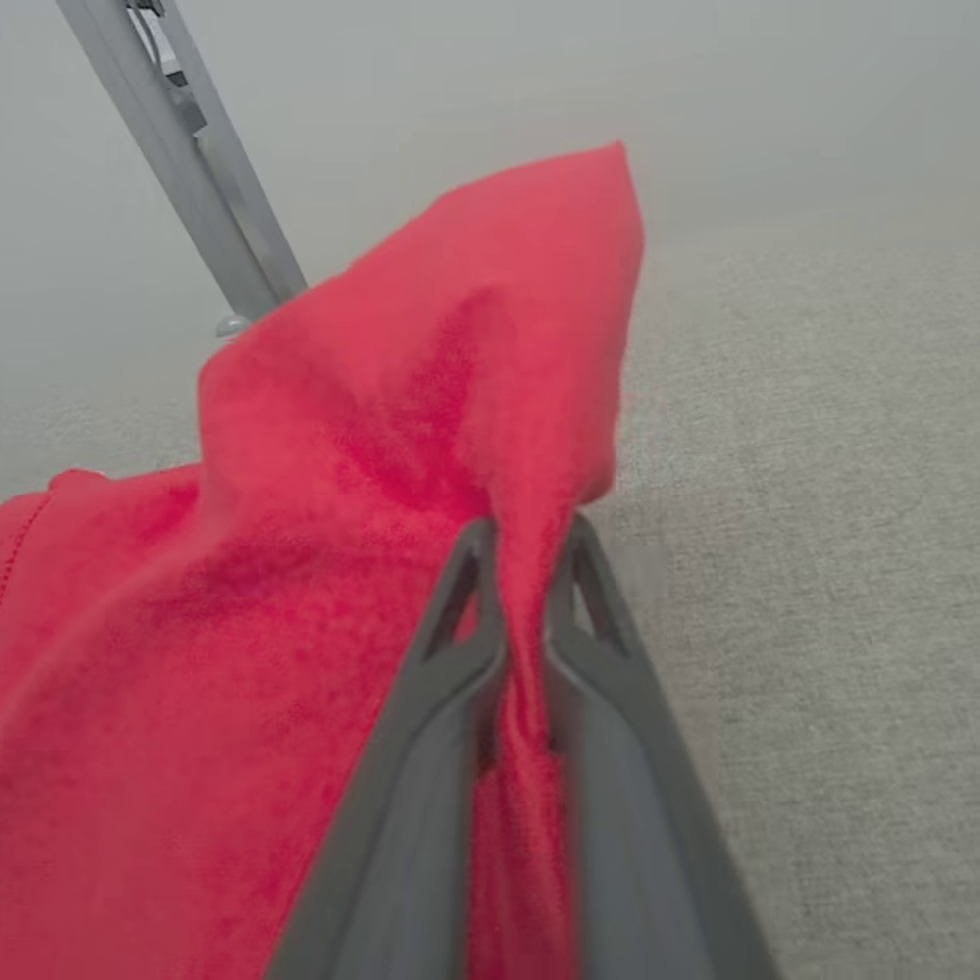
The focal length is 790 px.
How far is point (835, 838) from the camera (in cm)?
14.6
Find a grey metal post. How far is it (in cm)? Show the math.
Location: (219, 176)
Opposite edges: (103, 81), (189, 35)
Size in pixels = √((189 - 103)² + (81 - 35)²) = 98 px
Real size ≈ 7.1 cm
Distance from the camera = focal length × real size / size in pixels = 790 × 7.1 / 98 = 57.2 cm
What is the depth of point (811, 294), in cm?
28.7
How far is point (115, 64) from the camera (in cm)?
55.0
